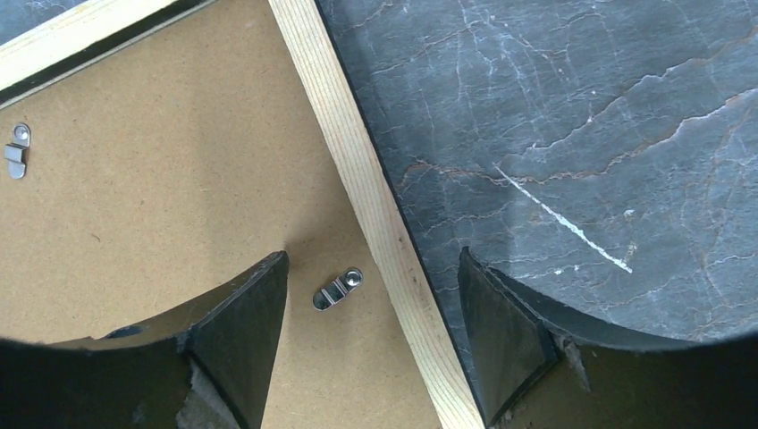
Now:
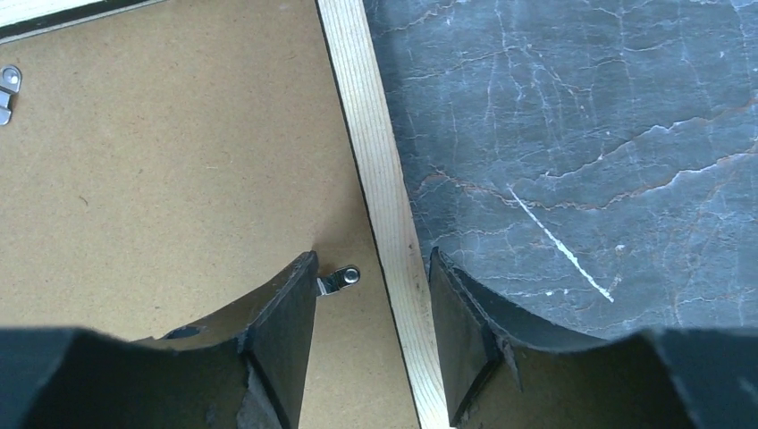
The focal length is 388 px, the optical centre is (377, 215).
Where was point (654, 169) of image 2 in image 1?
[653, 122]
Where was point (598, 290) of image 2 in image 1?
[612, 262]
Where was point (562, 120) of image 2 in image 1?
[541, 87]
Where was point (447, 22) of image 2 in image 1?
[404, 10]
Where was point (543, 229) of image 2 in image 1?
[540, 204]
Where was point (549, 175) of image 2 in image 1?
[536, 147]
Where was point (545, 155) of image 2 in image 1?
[529, 127]
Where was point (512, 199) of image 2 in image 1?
[501, 178]
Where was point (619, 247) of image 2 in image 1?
[628, 212]
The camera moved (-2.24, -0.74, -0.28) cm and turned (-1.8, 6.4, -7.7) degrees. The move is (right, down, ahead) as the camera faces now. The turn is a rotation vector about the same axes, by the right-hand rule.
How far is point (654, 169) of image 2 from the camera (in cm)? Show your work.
Match in image 1: (653, 122)
Lens distortion: small
With the camera's turn undone = (653, 122) rotated by (1.8, -6.4, 7.7) degrees = (604, 149)
Disparity in x = 604 − 654 = -50 px
Pixels from centre = 604 − 377 = 227 px
Depth = (focal length × move right − pixels from centre × move ahead) / disparity = (388 × (-2.24) − 227 × (-0.28)) / (-50) = (-869.12 − (-63.56)) / (-50) = -805.56 / (-50) = 16.1 cm
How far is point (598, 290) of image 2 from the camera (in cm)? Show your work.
Match in image 1: (612, 262)
Lens distortion: small
With the camera's turn undone = (612, 262) rotated by (1.8, -6.4, 7.7) degrees = (549, 274)
Disparity in x = 549 − 598 = -49 px
Pixels from centre = 549 − 377 = 172 px
Depth = (focal length × move right − pixels from centre × move ahead) / disparity = (388 × (-2.24) − 172 × (-0.28)) / (-49) = (-869.12 − (-48.16)) / (-49) = -820.96 / (-49) = 16.8 cm
